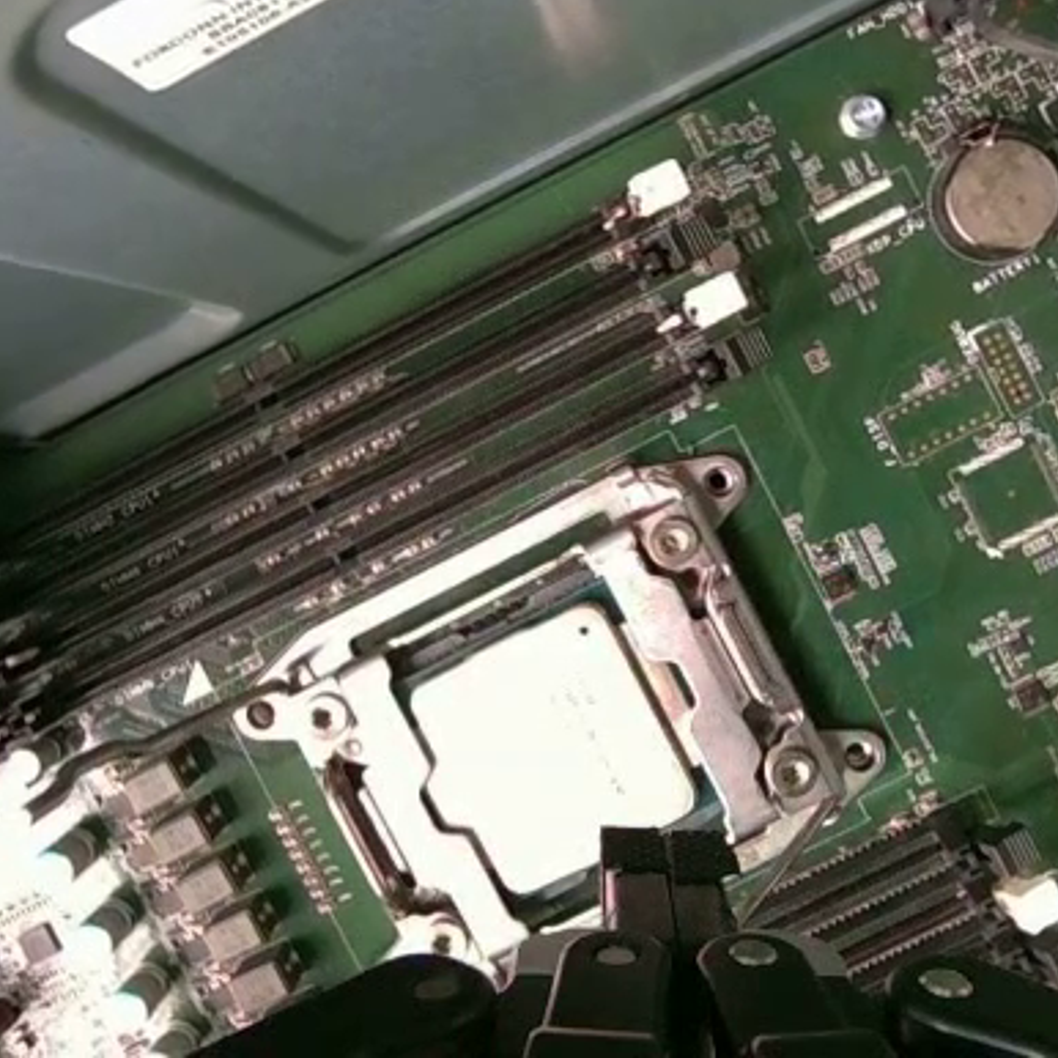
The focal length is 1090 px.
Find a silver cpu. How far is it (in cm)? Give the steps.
Location: (541, 746)
Opposite edges: (438, 811), (650, 696)
Apparent size = √((650 - 438)² + (811 - 696)²) = 241 px
Physical size ≈ 4.3 cm
Depth = focal length · physical size / apparent size = 1090 · 4.3 / 241 = 19.4 cm
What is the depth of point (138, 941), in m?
0.200
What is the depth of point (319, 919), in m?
0.199
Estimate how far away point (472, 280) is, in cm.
19.3
